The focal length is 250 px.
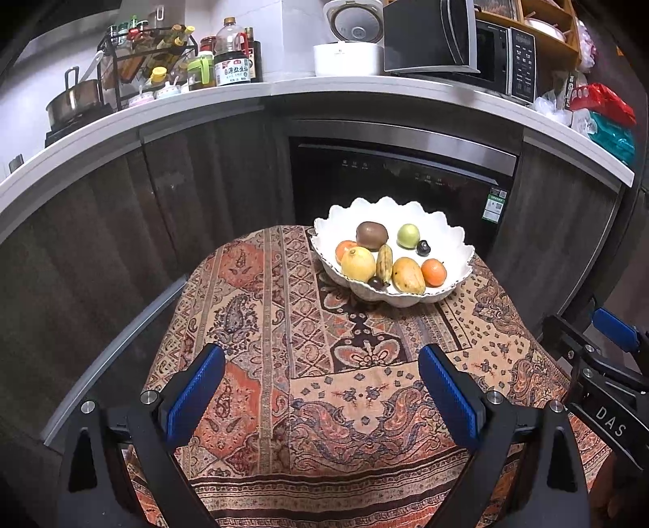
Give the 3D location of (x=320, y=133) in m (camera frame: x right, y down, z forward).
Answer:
(0.000, -0.371, 0.576)

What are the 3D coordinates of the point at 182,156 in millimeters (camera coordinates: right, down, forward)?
(-284, -247, 413)

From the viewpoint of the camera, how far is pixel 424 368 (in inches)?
4.05

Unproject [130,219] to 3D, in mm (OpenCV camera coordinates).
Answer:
(-355, -107, 360)

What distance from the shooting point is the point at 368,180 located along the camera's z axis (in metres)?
0.603

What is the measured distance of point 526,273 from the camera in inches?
19.95

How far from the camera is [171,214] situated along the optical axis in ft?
1.458

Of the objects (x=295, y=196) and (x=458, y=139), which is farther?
(x=295, y=196)

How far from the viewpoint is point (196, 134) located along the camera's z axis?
421 millimetres

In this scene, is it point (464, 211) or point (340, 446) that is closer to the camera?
point (340, 446)

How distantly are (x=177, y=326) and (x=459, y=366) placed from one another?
0.431m

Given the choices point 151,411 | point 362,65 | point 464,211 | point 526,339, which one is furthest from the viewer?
point 362,65

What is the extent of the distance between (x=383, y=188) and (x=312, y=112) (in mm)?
273

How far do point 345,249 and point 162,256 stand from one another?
1.251 feet

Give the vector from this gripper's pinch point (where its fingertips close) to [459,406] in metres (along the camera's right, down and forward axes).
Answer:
(0.047, 0.009, -0.064)

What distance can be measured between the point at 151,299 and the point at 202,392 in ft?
1.627

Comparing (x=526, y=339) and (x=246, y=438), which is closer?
(x=246, y=438)

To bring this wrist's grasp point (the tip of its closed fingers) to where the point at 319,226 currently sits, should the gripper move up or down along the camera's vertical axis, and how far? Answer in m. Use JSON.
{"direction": "up", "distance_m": 0.124}

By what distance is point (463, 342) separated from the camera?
1.034ft

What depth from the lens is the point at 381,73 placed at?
23.14 inches

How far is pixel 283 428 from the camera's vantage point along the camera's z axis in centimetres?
24.2

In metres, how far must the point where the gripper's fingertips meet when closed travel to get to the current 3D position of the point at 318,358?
0.199

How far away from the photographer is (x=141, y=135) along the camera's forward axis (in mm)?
312

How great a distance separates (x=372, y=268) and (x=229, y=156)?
43.6cm

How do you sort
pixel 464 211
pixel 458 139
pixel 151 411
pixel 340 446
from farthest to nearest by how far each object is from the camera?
pixel 464 211 → pixel 458 139 → pixel 340 446 → pixel 151 411

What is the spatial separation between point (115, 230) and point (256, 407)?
0.391m

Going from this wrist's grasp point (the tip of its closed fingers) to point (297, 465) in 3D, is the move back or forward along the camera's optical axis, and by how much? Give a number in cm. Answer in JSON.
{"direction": "forward", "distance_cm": 7.7}
